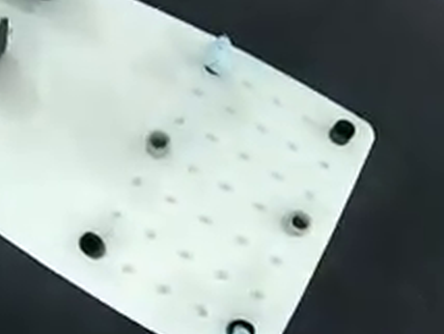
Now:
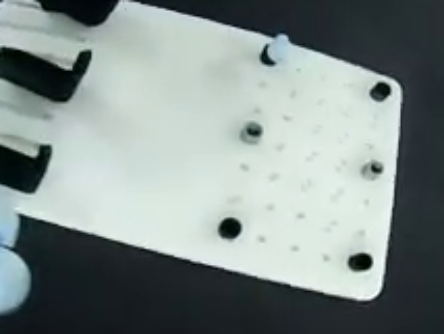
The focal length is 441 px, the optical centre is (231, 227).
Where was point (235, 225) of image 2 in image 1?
[98, 242]
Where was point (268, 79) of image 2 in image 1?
[206, 89]
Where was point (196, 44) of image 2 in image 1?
[139, 35]
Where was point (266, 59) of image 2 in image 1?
[207, 64]
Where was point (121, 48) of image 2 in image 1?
[61, 26]
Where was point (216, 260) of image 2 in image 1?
[72, 275]
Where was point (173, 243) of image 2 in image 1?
[32, 243]
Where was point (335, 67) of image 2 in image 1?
[296, 92]
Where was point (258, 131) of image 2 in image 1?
[164, 143]
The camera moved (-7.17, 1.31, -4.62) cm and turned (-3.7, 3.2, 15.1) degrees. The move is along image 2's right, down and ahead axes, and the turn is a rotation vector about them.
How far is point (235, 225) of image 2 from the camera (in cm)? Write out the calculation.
In image 1: (98, 242)
Lens distortion: too large to triangulate
Depth ≈ 24.0 cm
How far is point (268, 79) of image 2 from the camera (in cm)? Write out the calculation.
In image 1: (206, 89)
Lens distortion: too large to triangulate
Depth ≈ 27.1 cm
